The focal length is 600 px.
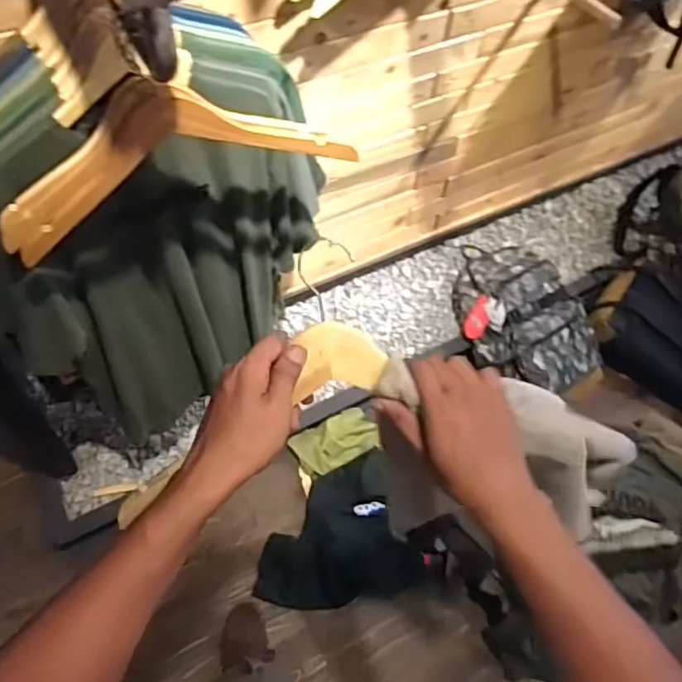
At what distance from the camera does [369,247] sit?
174.2 centimetres

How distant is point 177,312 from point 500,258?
952 mm

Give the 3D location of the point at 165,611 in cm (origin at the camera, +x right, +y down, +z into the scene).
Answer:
(-41.2, 63.3, 140.1)

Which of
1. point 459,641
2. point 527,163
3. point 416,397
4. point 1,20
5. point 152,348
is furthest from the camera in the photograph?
point 527,163

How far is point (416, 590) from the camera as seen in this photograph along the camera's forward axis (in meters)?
1.418

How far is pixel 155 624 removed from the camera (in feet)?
4.542

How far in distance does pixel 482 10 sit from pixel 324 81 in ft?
1.259

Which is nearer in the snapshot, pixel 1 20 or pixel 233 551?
pixel 1 20

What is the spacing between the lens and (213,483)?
1.448ft

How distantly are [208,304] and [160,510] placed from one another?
679mm

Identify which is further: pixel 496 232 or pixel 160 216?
pixel 496 232

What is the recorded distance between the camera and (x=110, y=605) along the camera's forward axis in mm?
409

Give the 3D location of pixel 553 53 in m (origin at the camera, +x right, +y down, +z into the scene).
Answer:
(0.543, -0.736, 1.531)

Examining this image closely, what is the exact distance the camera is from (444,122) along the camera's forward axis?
1.504 metres

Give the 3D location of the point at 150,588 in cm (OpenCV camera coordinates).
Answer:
(-13.4, 17.4, 42.0)

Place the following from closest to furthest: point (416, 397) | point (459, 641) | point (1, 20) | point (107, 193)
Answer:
point (416, 397) < point (107, 193) < point (1, 20) < point (459, 641)

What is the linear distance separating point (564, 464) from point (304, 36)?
0.928 metres

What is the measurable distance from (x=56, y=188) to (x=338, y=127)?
761 mm

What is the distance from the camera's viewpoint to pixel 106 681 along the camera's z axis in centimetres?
40.5

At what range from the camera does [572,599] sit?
426 millimetres

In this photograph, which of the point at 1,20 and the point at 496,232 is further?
the point at 496,232

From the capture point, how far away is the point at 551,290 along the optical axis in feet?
5.188

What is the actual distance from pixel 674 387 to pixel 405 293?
0.824 m
